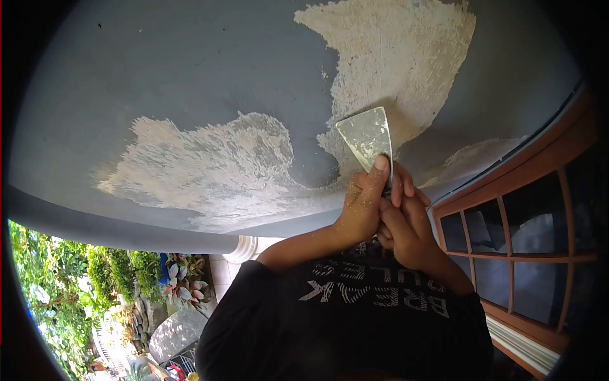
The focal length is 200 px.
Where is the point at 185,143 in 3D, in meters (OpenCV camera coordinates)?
(-0.135, -0.059, 0.181)

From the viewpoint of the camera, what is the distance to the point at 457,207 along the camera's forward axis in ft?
3.04

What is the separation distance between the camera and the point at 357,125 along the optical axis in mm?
193

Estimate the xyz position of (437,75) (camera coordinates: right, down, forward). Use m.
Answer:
(0.134, -0.125, 0.137)

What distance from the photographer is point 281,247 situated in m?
0.34

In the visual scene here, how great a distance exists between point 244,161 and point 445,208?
1.33m

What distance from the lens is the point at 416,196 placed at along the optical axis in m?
0.20

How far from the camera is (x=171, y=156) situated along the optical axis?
0.20 m

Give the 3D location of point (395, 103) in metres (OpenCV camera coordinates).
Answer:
(0.100, -0.104, 0.185)

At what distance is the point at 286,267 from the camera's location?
12.26 inches

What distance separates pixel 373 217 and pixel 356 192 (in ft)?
0.11

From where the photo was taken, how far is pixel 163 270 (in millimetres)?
1454

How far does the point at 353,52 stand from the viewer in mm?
118

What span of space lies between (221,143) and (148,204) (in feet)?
0.86

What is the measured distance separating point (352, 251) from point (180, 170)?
399 millimetres

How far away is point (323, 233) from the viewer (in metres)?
0.27
